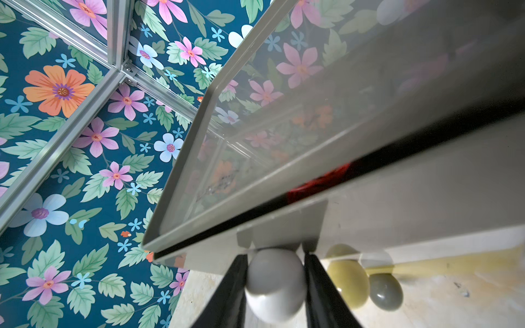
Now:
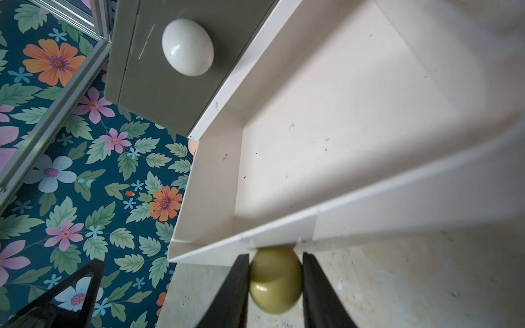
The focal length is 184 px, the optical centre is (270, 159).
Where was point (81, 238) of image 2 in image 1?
[66, 288]
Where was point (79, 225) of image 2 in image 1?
[65, 273]
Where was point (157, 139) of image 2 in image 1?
[161, 173]
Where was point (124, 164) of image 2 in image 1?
[122, 201]
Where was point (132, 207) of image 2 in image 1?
[127, 250]
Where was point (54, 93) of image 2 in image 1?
[54, 124]
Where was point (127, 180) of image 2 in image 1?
[124, 219]
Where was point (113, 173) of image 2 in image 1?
[110, 211]
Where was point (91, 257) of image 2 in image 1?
[75, 311]
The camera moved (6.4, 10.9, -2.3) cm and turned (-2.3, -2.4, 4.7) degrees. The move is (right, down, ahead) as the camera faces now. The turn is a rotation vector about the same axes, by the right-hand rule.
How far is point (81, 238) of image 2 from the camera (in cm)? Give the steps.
Match in image 1: (66, 288)
Lens distortion: small, but non-square pixels can throw off triangulation
Estimated depth ≈ 49.0 cm
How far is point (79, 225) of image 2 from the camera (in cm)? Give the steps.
Match in image 1: (65, 273)
Lens distortion: small, but non-square pixels can throw off triangulation
Estimated depth ≈ 49.0 cm
